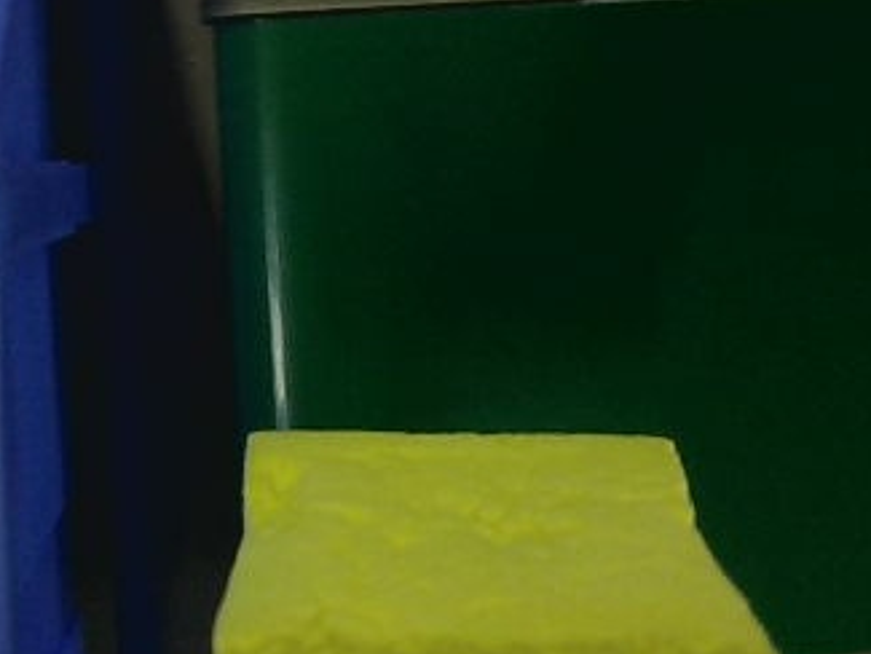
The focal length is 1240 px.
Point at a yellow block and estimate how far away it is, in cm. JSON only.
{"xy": [483, 625], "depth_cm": 12.9}
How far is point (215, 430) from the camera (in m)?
0.319
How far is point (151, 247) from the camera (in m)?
0.315
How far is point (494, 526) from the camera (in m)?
0.148
